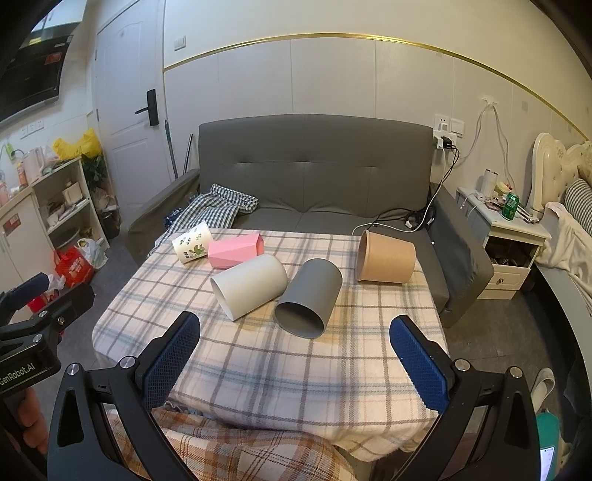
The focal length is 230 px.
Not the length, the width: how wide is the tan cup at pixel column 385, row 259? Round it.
8 centimetres
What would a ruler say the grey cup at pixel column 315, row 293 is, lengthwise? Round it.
12 centimetres
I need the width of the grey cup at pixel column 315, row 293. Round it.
6 centimetres
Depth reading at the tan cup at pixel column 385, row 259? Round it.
34 centimetres
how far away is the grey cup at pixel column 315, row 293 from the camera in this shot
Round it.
28 centimetres
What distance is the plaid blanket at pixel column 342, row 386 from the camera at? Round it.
24 centimetres
